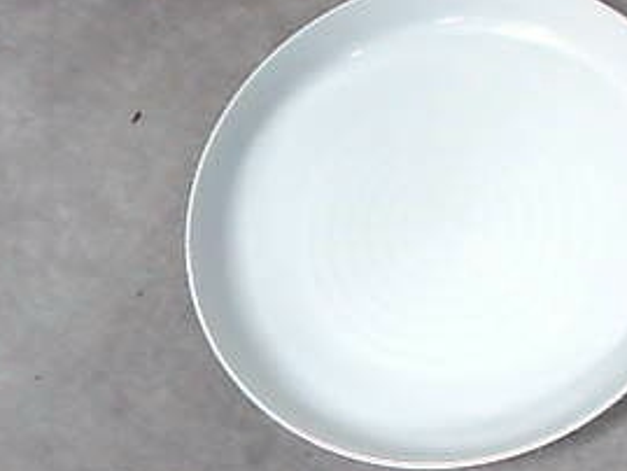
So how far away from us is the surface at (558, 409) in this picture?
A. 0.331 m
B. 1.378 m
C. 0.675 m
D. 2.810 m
A. 0.331 m
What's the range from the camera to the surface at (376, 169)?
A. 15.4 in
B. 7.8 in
A. 15.4 in
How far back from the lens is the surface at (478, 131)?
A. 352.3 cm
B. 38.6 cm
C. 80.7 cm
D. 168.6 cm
B. 38.6 cm
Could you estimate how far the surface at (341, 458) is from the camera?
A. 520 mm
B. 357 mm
B. 357 mm
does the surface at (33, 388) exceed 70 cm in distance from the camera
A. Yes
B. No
B. No
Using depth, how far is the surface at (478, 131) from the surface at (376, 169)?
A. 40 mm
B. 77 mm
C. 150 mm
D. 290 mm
A. 40 mm
